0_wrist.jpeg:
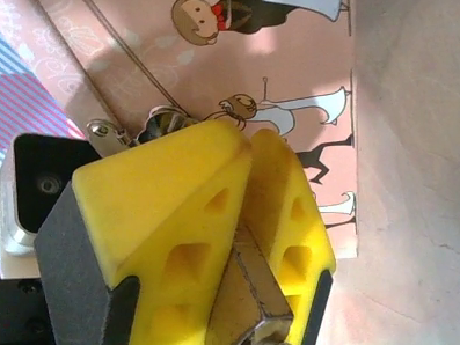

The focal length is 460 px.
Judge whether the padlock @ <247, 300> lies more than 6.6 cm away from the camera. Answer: yes
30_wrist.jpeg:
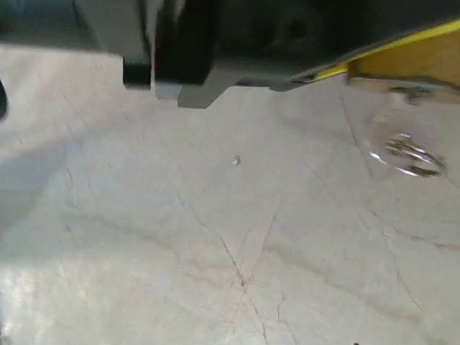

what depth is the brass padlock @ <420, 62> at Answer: roughly 9.1 cm
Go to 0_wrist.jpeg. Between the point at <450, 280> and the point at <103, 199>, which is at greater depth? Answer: the point at <450, 280>
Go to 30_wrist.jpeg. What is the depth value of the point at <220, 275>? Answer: roughly 19.2 cm
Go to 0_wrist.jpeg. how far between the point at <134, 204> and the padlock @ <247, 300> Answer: roughly 2.9 cm
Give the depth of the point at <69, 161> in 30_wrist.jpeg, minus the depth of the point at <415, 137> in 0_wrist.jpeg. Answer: 5.2 cm
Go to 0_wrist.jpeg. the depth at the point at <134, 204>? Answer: roughly 9.0 cm
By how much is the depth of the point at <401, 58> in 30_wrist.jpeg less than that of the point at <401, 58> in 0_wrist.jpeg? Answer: 13.7 cm
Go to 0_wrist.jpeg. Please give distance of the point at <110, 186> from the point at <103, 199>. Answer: roughly 0.3 cm
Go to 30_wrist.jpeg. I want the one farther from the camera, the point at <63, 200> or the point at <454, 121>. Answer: the point at <63, 200>
